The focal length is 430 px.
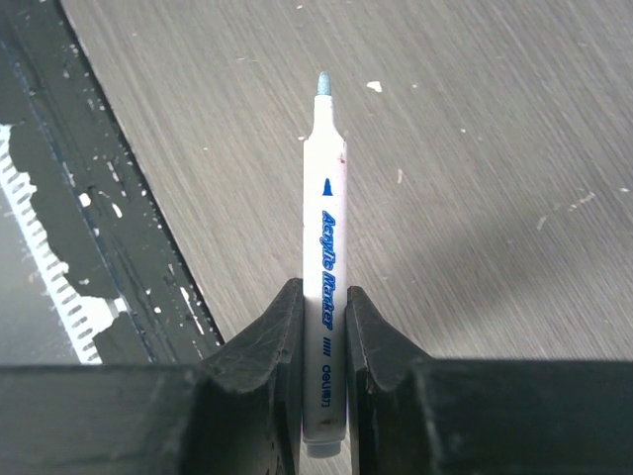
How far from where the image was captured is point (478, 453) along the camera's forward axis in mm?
29

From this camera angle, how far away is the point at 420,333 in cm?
28.9

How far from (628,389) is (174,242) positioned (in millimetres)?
342

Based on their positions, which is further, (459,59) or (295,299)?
(459,59)

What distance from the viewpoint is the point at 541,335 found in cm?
26.6

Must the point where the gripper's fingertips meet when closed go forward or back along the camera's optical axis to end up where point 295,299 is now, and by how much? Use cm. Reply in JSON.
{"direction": "back", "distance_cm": 2.5}

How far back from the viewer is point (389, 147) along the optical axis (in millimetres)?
293

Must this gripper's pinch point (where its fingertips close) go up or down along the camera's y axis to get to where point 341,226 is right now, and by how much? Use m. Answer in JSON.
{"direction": "up", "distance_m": 0.023}

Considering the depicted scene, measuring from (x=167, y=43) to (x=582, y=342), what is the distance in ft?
1.210

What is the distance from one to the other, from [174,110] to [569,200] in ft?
0.958

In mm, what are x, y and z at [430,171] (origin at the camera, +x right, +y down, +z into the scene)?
(77, -44, 285)

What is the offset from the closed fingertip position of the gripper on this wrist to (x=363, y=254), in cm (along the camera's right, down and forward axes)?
(3.0, -0.8, 15.0)

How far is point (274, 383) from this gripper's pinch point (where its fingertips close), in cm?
8.3

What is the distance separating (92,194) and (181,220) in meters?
0.087

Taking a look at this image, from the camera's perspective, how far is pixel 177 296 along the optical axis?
343 mm

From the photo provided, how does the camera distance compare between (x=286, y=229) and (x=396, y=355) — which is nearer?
(x=396, y=355)

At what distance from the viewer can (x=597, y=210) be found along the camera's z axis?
0.840 feet

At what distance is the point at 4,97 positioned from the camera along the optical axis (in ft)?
1.271

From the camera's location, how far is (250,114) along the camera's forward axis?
1.059 ft

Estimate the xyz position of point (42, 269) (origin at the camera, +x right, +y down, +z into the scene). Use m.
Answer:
(-0.238, 0.028, 0.378)

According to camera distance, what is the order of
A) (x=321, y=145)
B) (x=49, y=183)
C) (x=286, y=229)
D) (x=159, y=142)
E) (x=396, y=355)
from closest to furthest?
(x=396, y=355) → (x=321, y=145) → (x=286, y=229) → (x=159, y=142) → (x=49, y=183)

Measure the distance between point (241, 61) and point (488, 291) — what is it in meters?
0.242

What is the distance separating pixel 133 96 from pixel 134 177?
0.066 m

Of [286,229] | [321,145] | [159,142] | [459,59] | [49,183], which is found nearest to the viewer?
[321,145]

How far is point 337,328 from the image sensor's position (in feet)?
0.381

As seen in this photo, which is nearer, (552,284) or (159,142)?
(552,284)

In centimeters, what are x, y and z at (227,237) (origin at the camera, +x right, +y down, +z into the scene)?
(-6.7, 0.0, 33.0)
